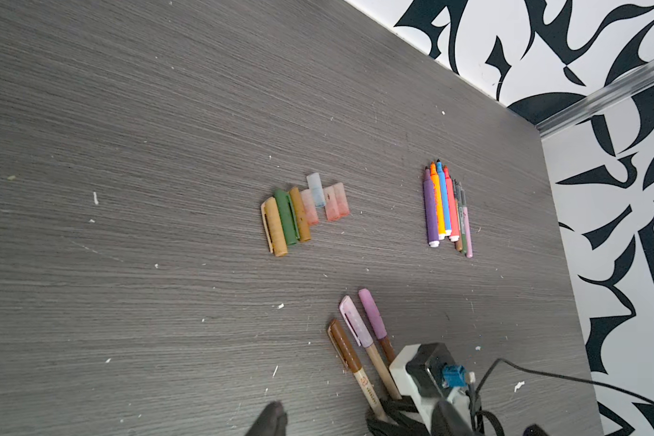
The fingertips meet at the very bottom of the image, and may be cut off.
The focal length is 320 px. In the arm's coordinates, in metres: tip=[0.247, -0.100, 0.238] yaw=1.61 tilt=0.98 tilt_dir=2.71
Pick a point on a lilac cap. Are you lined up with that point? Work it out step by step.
Lilac cap: pixel (365, 295)
Where the gripper would land if lowered vertically: (199, 389)
Error right in the image ≈ 0.166 m
Error up in the image ≈ 0.090 m
Image right, in the arm's axes = (cos(yaw), sin(yaw)) = (cos(1.61), sin(1.61)) = (-0.039, 0.999)
Image up, in the arm's axes = (-sin(yaw), cos(yaw)) = (-0.999, -0.039)
Move = error right · image right + error up · image up = 0.166 · (-0.039, 0.999) + 0.090 · (-0.999, -0.039) = (-0.096, 0.162) m
Goal = tip + move = (0.247, -0.100) + (-0.096, 0.162) = (0.151, 0.062) m
Length of the move = √((-0.096)² + 0.162²) = 0.188 m
Lined up (within 0.02 m)? 0.188 ≥ 0.02, so no
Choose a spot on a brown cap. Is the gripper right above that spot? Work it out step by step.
Brown cap: pixel (336, 333)
Where the gripper would land if lowered vertically: (199, 389)
Error right in the image ≈ 0.128 m
Error up in the image ≈ 0.047 m
Image right, in the arm's axes = (cos(yaw), sin(yaw)) = (cos(1.61), sin(1.61)) = (-0.039, 0.999)
Image up, in the arm's axes = (-sin(yaw), cos(yaw)) = (-0.999, -0.039)
Move = error right · image right + error up · image up = 0.128 · (-0.039, 0.999) + 0.047 · (-0.999, -0.039) = (-0.052, 0.126) m
Goal = tip + move = (0.247, -0.100) + (-0.052, 0.126) = (0.195, 0.026) m
Length of the move = √((-0.052)² + 0.126²) = 0.136 m
Lined up (within 0.02 m)? 0.136 ≥ 0.02, so no
